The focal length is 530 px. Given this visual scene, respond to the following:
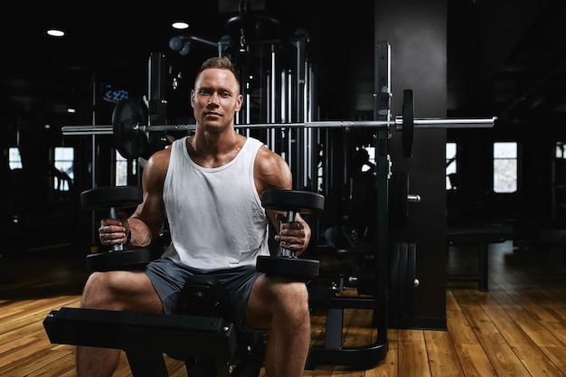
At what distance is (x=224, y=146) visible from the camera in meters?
1.80

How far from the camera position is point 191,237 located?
5.64 ft

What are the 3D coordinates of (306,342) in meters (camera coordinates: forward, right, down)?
(1.49, 0.07, 0.43)

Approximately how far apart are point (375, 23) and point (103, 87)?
5189mm

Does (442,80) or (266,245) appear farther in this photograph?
(442,80)

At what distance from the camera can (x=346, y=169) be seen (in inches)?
268

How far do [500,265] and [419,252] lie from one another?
11.0ft

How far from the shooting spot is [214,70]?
70.3 inches

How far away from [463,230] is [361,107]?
21.7 ft

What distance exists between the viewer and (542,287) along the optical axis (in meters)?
4.44

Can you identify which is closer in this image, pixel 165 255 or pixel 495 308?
pixel 165 255

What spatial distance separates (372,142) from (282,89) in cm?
75

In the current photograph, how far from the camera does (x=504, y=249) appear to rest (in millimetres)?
7684

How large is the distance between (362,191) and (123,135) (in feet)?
4.26

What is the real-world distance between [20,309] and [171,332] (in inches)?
103

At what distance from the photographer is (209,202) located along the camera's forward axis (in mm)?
1721

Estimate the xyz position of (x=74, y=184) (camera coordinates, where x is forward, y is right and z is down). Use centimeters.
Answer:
(706, -276, -5)

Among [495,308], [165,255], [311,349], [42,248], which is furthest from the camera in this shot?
[42,248]

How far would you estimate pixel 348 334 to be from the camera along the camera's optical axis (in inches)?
116

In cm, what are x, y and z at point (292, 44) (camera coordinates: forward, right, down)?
(341, 6, -92)

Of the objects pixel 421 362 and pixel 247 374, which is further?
pixel 421 362

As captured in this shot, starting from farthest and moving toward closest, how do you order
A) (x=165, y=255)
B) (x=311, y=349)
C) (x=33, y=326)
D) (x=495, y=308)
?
(x=495, y=308) → (x=33, y=326) → (x=311, y=349) → (x=165, y=255)

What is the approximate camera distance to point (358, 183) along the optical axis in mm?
2938
